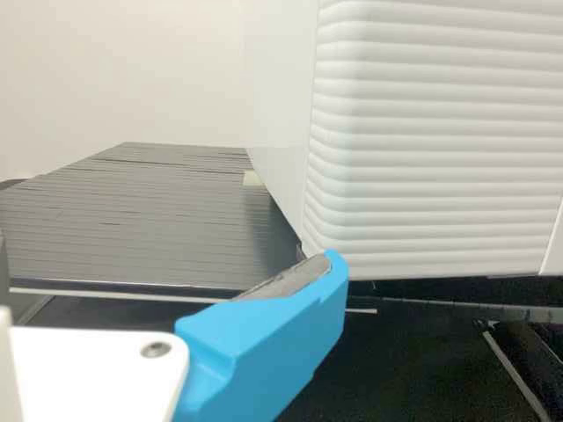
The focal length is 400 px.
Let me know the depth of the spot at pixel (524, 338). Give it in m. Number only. 0.439
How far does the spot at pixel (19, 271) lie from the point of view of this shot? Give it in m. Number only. 0.300
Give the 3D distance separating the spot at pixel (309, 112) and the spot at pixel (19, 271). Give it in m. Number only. 0.247
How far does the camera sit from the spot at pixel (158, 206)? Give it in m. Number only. 0.462
